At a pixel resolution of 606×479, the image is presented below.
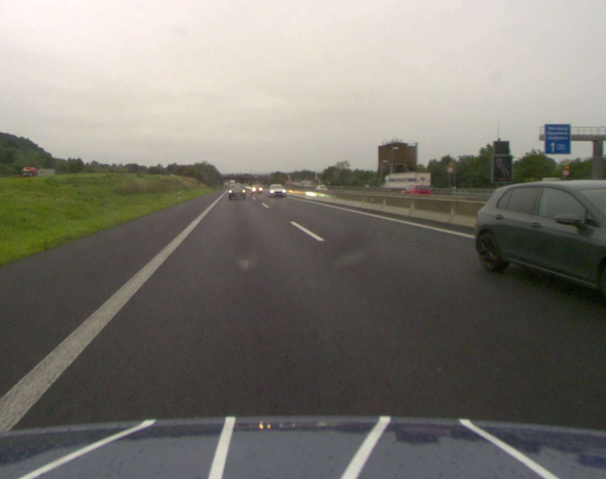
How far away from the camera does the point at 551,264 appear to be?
657cm

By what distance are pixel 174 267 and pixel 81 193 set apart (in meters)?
26.2

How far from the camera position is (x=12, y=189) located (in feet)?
83.9

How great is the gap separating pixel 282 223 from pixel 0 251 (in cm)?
1046

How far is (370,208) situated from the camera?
24393mm

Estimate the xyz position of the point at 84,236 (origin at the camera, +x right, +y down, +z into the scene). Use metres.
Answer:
(-7.44, -0.08, 14.52)

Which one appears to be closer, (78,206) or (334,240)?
(334,240)

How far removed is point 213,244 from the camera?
12.5 m

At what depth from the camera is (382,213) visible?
892 inches

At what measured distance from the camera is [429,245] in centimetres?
1201

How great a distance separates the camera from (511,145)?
43461 millimetres

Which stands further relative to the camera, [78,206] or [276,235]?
[78,206]

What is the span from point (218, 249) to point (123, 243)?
3364 millimetres

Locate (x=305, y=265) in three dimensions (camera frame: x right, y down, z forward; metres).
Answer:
(-0.06, 0.50, 9.53)

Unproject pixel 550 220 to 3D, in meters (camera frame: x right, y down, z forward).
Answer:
(3.91, -0.36, 8.20)

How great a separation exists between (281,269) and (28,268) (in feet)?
17.6

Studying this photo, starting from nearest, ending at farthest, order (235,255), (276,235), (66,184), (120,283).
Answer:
(120,283), (235,255), (276,235), (66,184)

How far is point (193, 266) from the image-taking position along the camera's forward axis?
921 cm

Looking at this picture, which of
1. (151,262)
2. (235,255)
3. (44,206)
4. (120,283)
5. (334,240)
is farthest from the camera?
(44,206)

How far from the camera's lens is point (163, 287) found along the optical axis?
7.43 meters

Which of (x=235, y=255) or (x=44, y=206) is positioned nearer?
(x=235, y=255)

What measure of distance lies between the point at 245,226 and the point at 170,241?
474cm

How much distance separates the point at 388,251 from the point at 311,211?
14.2 m
